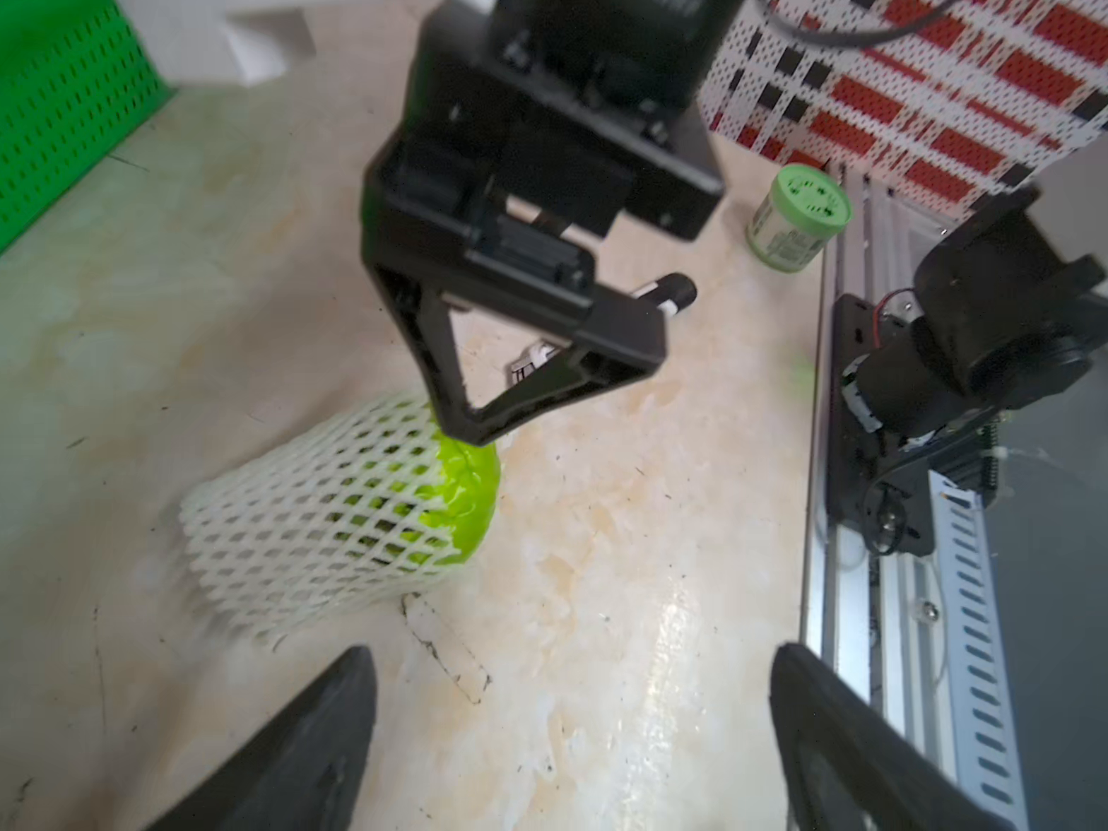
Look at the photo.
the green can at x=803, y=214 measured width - 6 centimeters
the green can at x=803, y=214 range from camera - 37 centimeters
